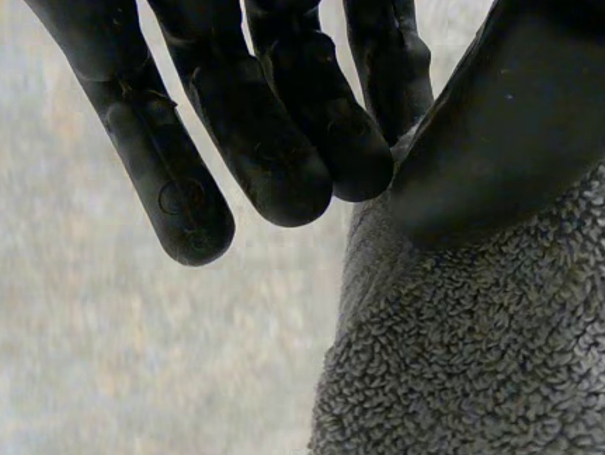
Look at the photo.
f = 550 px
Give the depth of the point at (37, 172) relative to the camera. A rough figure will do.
The camera is 24 inches from the point at (37, 172).
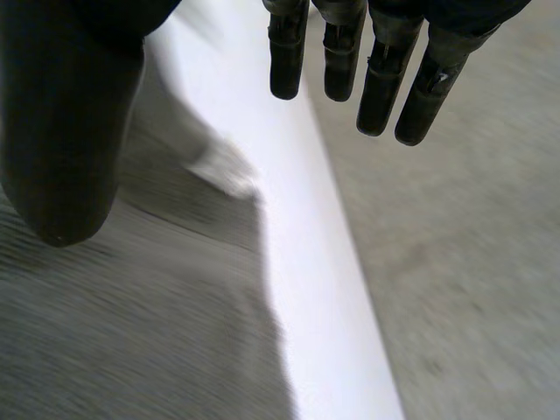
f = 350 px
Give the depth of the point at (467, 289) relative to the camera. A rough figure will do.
The camera is 21 inches from the point at (467, 289).
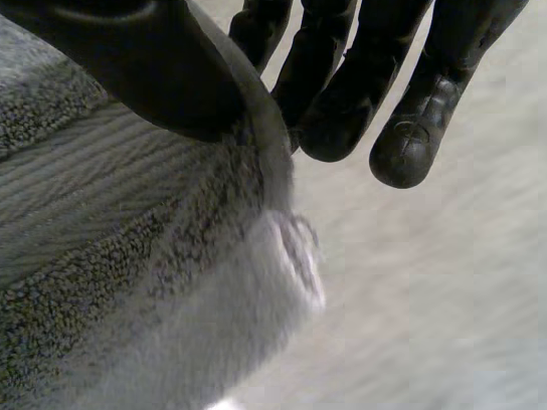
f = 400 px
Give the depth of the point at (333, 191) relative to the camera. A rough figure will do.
The camera is 22 inches from the point at (333, 191).
